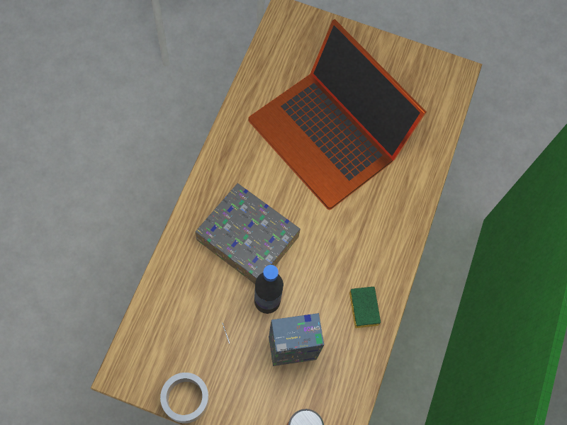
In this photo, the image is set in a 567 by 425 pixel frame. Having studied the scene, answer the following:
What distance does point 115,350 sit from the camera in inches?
64.04

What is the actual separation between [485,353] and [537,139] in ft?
3.943

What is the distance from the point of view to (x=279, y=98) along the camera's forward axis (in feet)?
6.122

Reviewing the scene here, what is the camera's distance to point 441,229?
2.758m

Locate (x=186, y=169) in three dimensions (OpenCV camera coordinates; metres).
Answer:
(-0.371, -0.163, 2.794)

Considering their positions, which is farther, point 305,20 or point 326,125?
point 305,20

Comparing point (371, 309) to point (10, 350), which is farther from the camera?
point (10, 350)

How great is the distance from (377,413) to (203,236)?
1157 mm

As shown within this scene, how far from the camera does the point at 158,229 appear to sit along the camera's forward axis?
270.1cm

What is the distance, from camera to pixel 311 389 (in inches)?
63.68

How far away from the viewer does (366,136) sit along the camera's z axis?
72.42 inches

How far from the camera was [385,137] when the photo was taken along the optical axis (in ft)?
5.894

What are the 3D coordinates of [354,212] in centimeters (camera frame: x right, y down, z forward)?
(17.1, -0.1, 177.6)

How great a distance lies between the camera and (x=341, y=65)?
179.1 centimetres

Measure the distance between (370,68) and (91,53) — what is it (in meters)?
1.609

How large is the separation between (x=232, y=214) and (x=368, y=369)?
468 millimetres

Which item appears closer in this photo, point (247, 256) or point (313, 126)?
point (247, 256)
